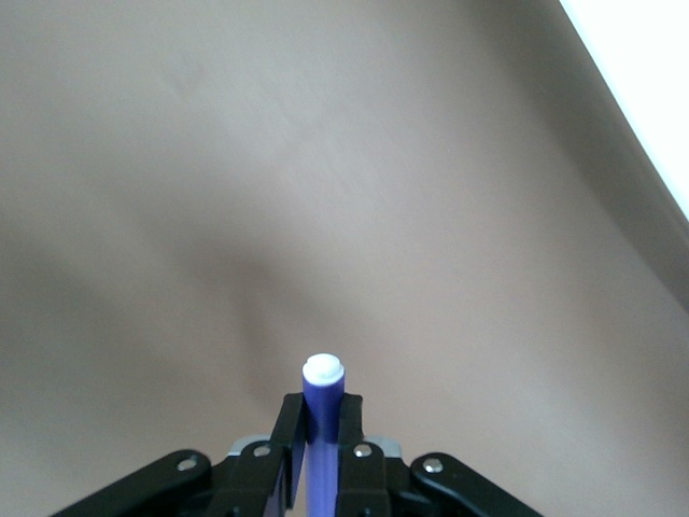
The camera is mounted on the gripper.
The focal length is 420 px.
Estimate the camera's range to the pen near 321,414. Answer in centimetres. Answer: The pen near 321,414 sits about 14.9 cm away.
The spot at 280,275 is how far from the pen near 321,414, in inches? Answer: About 8.8 in apart.
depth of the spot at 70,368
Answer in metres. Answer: It's 0.354 m away.
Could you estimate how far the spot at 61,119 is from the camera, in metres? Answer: Estimated at 0.312 m.
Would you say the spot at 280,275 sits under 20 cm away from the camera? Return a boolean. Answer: False
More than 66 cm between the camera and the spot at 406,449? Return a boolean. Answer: False
